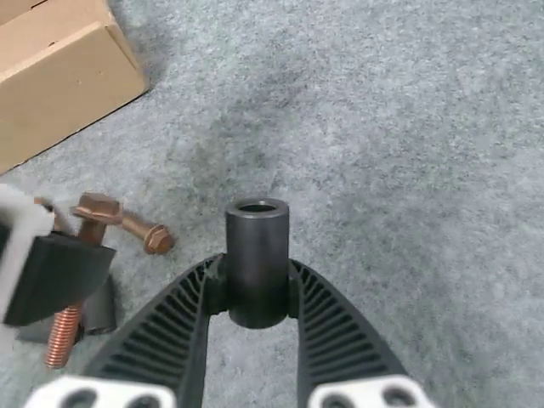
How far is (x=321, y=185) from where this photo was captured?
259 millimetres

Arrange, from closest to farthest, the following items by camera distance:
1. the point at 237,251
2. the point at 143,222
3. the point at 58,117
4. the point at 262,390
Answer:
the point at 237,251 → the point at 262,390 → the point at 143,222 → the point at 58,117

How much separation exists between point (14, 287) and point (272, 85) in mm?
246

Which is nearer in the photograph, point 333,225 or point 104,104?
point 333,225

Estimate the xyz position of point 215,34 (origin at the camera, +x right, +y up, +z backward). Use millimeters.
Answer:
(-57, 149, -336)

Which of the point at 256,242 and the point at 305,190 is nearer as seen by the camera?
the point at 256,242

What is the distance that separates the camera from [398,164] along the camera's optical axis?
258 mm

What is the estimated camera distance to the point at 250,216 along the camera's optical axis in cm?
11.0

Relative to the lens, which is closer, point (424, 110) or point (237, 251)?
point (237, 251)

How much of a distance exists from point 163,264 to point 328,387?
0.196 metres

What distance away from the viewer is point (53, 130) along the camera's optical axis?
298 mm

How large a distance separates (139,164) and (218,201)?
0.239 feet

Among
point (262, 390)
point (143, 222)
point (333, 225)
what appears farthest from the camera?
point (143, 222)

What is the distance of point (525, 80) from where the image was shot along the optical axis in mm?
270

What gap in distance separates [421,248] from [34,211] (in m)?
0.202

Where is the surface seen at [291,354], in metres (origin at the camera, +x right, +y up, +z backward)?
(0.006, -0.086, -0.219)

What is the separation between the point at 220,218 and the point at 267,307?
15.0 cm

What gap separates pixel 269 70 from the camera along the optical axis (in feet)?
1.012

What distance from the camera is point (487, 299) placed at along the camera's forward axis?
216 mm

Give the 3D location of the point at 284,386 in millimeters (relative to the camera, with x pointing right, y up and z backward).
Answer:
(2, -101, -213)

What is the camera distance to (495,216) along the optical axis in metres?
0.234

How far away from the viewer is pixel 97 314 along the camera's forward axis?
229 millimetres
